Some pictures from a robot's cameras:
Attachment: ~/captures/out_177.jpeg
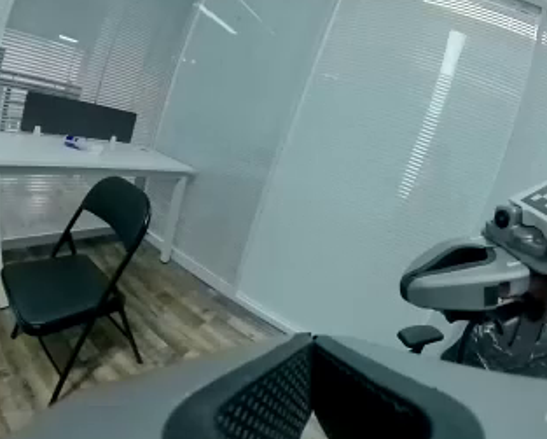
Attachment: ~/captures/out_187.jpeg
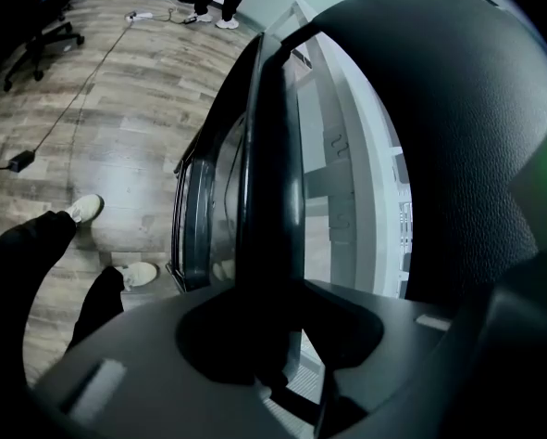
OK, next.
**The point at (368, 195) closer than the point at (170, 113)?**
Yes.

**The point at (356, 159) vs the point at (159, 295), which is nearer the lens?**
The point at (356, 159).

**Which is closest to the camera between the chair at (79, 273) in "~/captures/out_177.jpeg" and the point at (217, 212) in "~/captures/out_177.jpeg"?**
The chair at (79, 273) in "~/captures/out_177.jpeg".

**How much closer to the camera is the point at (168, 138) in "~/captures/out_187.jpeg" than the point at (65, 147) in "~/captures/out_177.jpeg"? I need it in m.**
0.70 m.

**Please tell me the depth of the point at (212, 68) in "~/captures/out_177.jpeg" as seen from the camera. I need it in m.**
Around 1.74 m.

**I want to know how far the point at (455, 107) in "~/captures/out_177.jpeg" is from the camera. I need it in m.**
Around 1.08 m.

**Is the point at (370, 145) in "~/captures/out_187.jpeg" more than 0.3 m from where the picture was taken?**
No.

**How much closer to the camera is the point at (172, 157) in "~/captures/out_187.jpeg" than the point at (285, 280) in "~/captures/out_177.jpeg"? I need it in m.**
1.03 m.

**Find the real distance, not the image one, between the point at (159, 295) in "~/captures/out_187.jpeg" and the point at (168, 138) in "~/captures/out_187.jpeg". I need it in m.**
Around 0.79 m.

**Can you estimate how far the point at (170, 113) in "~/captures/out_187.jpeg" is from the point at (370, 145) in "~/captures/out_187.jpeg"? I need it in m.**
Around 0.95 m.

